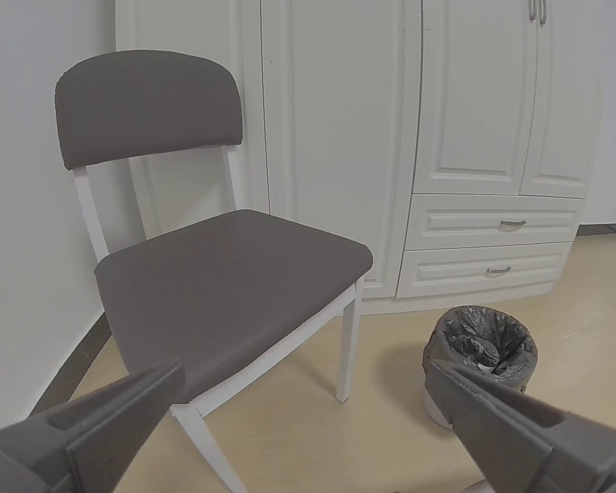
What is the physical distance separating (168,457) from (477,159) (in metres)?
1.110

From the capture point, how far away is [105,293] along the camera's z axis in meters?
0.331

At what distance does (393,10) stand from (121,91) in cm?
63.4

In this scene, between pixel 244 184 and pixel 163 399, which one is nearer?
pixel 163 399

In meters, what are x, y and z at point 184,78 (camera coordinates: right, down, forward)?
(-0.253, -0.340, 0.456)

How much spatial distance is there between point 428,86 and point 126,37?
799 mm

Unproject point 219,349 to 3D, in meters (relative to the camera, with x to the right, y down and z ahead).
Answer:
(-0.089, 0.104, 0.254)

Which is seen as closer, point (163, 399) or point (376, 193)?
point (163, 399)

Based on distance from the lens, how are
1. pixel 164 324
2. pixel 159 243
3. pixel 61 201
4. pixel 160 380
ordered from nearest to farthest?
pixel 160 380, pixel 164 324, pixel 159 243, pixel 61 201

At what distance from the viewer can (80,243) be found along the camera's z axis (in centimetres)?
66.8

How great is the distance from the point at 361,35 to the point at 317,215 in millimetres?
482

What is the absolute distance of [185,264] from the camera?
403 mm

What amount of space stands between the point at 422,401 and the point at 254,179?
2.418ft

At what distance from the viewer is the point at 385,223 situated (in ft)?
2.496

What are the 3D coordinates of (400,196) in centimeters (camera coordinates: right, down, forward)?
(26.1, -14.0, 72.3)

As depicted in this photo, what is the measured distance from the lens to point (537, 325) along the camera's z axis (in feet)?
2.619

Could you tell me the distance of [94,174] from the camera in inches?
26.59

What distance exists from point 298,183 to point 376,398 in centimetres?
60.6

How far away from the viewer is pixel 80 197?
0.384 m

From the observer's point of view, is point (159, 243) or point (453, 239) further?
point (453, 239)

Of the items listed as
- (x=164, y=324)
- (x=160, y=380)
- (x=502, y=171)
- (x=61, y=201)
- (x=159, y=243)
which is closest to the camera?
(x=160, y=380)

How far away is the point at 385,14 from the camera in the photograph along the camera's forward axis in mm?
500

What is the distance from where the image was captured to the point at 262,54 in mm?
542
